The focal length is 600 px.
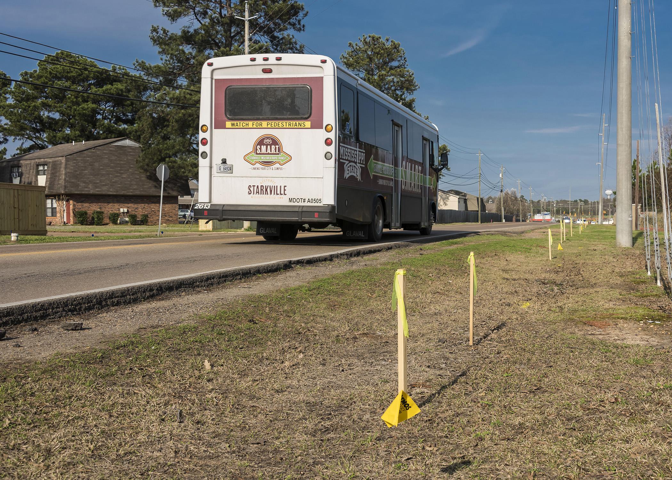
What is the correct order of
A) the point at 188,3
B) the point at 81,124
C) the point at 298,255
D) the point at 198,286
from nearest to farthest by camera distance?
the point at 198,286 → the point at 298,255 → the point at 188,3 → the point at 81,124

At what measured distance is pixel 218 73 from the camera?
13.6 m

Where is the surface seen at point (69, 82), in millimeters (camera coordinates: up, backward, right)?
(16724, -63219, -28247)

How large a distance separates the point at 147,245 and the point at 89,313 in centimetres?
864

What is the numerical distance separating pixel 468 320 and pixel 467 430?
3419 millimetres

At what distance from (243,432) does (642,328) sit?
4794 millimetres

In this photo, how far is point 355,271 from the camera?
1012 cm

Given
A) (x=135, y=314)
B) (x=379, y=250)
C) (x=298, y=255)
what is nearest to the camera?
(x=135, y=314)

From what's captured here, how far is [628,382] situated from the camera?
4352mm

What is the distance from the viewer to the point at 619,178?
16984mm

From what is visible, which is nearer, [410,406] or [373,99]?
[410,406]

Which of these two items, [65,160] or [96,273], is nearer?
[96,273]

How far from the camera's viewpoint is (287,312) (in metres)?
6.81

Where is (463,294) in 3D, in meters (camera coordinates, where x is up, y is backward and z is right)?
(-0.81, -8.87, 1.89)

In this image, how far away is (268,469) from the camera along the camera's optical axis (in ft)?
9.96

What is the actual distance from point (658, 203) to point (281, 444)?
45207 mm

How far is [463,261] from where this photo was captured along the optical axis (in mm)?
12820

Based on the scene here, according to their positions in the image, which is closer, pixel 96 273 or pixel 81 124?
pixel 96 273

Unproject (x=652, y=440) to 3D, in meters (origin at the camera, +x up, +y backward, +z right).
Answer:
(-1.10, -3.28, 1.74)

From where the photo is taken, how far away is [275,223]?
1598cm

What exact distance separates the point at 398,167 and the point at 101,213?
121ft

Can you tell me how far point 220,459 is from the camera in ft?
10.4

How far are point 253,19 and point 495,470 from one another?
140 feet
